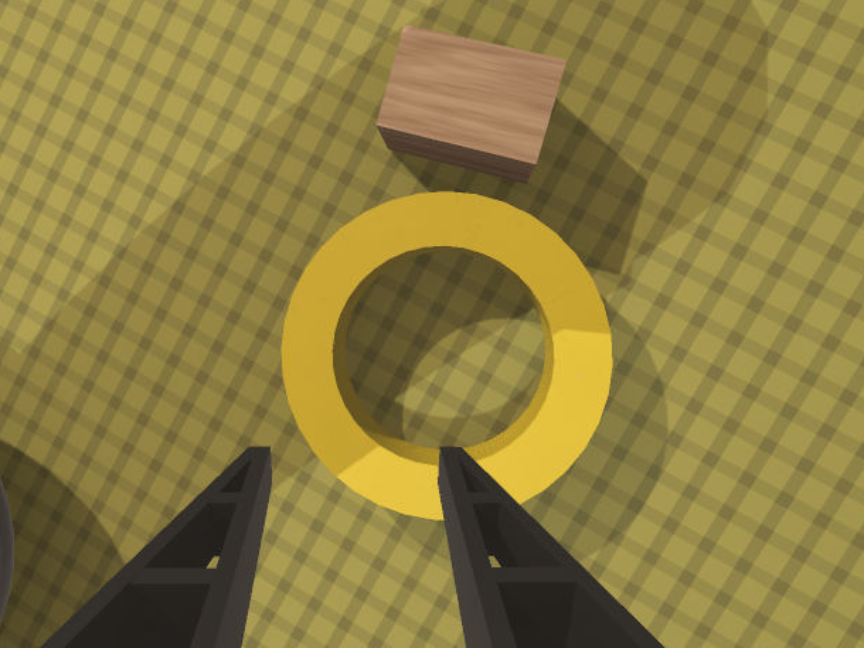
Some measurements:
gripper pushed 4.8 inches where it points... still short of the block @ (469, 102)?
No.
Which way, and how far, should the hand shift sideways to be centered on the block @ (469, 102) (inches)? Use a full sentence.
Measured left/right from the fingertips, the block @ (469, 102) sits 1.5 inches right.
In the direction the gripper is pointing, how far off is the roll of tape @ (564, 331) (inches)? Use a full sentence.
To be level with the roll of tape @ (564, 331), the gripper must still advance 3.0 inches.
Measure how far the point at (442, 552) is from the gripper's fingertips. Report lengths in inches. Use a full sentence.
From the fingertips, the distance to the point at (442, 552) comes to 4.8 inches.
